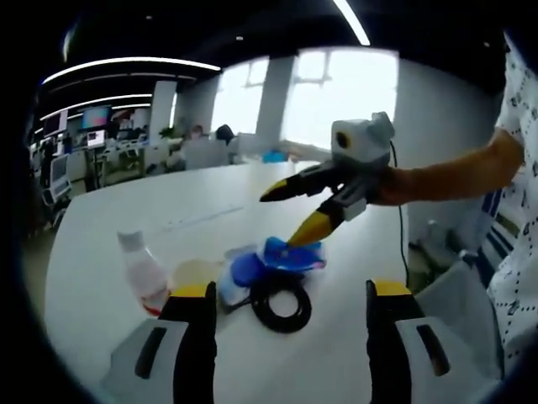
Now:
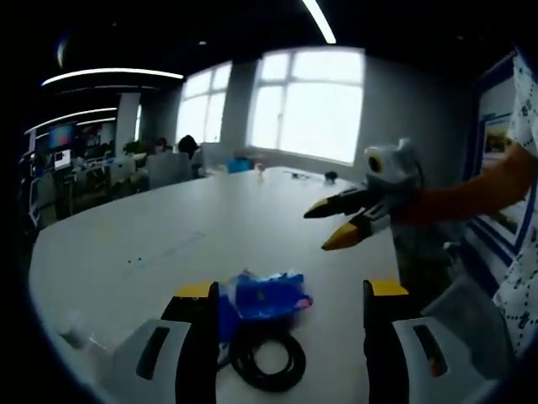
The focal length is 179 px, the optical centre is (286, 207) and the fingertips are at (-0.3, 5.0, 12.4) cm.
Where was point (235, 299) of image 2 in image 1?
[263, 253]
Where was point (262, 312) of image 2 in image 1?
[283, 265]
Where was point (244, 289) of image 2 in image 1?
[270, 248]
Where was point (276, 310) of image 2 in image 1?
[295, 266]
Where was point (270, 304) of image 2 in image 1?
[290, 261]
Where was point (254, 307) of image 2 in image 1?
[277, 261]
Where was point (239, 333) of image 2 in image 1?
[259, 281]
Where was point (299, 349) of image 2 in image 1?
[307, 300]
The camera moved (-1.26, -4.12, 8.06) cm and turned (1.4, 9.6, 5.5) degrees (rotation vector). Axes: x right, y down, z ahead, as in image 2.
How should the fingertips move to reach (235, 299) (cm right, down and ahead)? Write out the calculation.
Match in image 1: (263, 253)
Lens distortion: too large to triangulate
Depth ≈ 24.6 cm
Right of the camera ≈ -8.1 cm
Down from the camera ≈ 14.4 cm
From the fingertips = (right, down, depth) − fingertips = (-8.1, 14.4, 24.6) − (-0.3, 5.0, 12.4) = (-7.8, 9.4, 12.2) cm
Between the fingers? no
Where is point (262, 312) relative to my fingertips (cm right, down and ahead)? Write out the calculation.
Match in image 1: (283, 265)
Lens distortion: too large to triangulate
Depth ≈ 24.3 cm
Right of the camera ≈ -3.7 cm
Down from the camera ≈ 16.4 cm
From the fingertips = (right, down, depth) − fingertips = (-3.7, 16.4, 24.3) − (-0.3, 5.0, 12.4) = (-3.4, 11.4, 11.9) cm
Between the fingers? no
